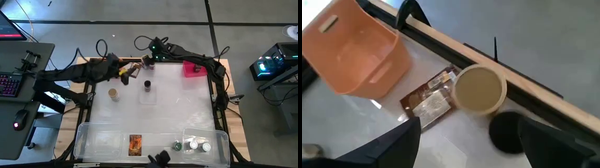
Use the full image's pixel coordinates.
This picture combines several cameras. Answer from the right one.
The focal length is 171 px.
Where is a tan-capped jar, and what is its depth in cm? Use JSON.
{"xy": [479, 89], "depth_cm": 18.8}
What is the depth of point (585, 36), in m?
1.17
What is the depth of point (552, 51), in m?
1.19
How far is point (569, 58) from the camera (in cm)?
114.6
